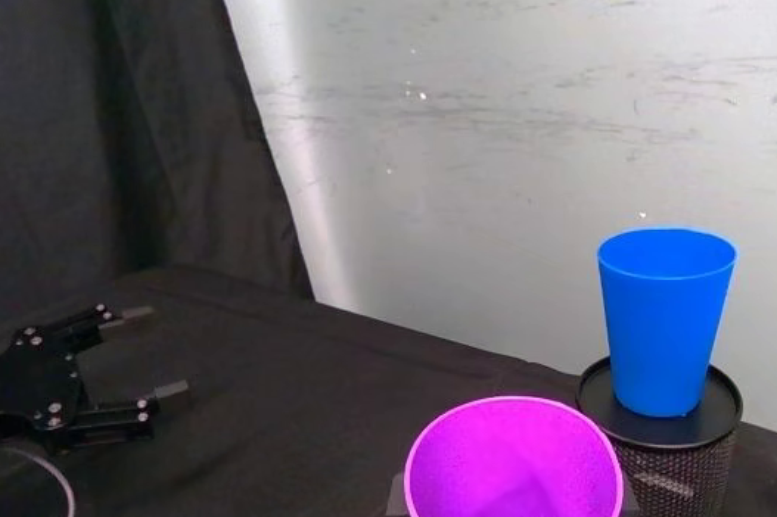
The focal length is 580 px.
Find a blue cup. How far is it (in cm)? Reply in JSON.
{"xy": [667, 295], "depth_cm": 25.2}
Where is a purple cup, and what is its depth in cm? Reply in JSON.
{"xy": [513, 479], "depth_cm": 16.8}
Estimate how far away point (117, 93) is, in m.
0.77
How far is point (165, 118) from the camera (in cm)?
82.3
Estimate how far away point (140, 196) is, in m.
0.82
